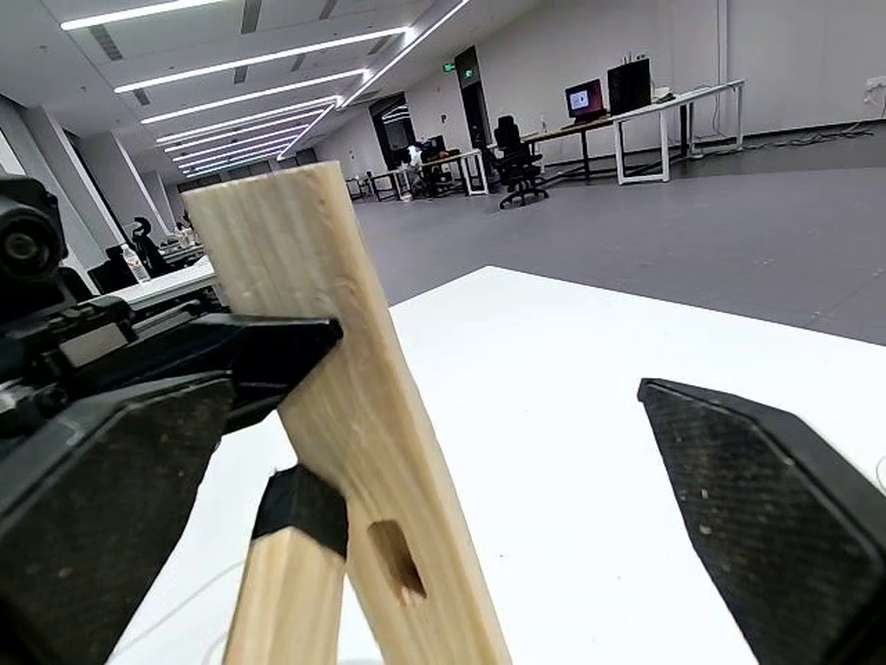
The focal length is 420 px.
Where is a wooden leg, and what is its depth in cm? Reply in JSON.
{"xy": [281, 236], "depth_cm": 10.0}
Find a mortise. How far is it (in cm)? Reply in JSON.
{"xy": [385, 534], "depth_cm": 12.5}
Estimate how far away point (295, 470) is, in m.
0.118
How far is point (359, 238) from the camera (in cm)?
10.4
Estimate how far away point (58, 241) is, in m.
0.137
